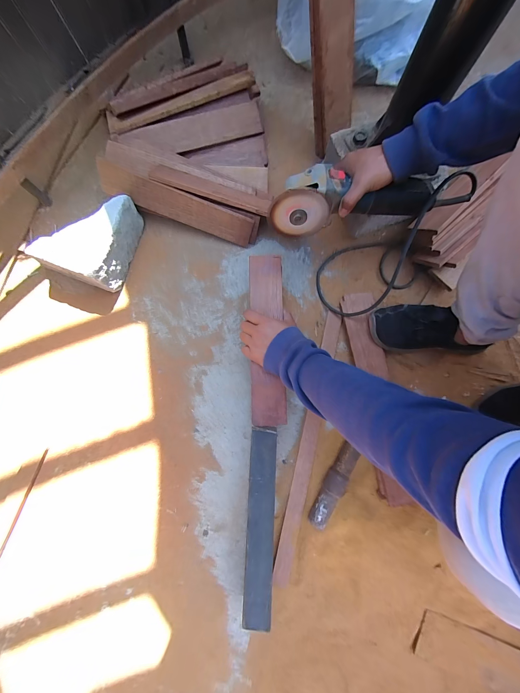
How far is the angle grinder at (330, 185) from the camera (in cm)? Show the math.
Endpoints: (269, 214), (430, 185)
Real size ≈ 28.2 cm
Size in pixels = √((430 - 269)² + (214 - 185)²) = 164 px
Focal length ≈ 250 px
Depth = focal length · real size / size in pixels = 250 · 28.2 / 164 = 43.0 cm
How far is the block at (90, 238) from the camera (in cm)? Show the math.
Endpoints: (25, 246), (123, 284)
Real size ≈ 23.4 cm
Size in pixels = √((123 - 25)² + (284 - 246)²) = 105 px
Depth = focal length · real size / size in pixels = 250 · 23.4 / 105 = 55.7 cm
